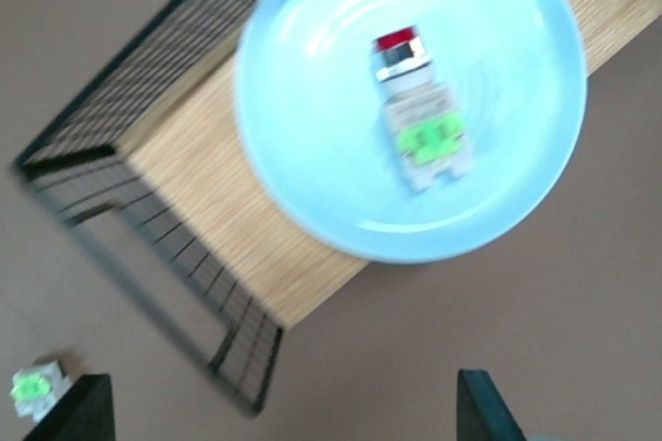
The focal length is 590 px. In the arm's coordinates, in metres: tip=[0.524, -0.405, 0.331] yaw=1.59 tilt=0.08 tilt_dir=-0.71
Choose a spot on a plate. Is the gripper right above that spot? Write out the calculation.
Plate: at (292, 98)
Spot straight below the gripper: (322, 235)
Gap right in the image ≈ -0.016 m
Gap up in the image ≈ 0.074 m
Image right, in the arm's axes = (cos(yaw), sin(yaw)) = (cos(1.59), sin(1.59)) = (-0.019, 1.000)
Image up, in the arm's axes = (-sin(yaw), cos(yaw)) = (-1.000, -0.019)
Move = gap right * image right + gap up * image up = -0.016 * (-0.019, 1.000) + 0.074 * (-1.000, -0.019) = (-0.074, -0.017) m
Goal = tip + move = (0.524, -0.405) + (-0.074, -0.017) = (0.450, -0.422) m
Length of the move = sqrt((-0.074)^2 + (-0.017)^2) = 0.076 m
Lined up (within 0.02 m)? 0.076 >= 0.02, so no
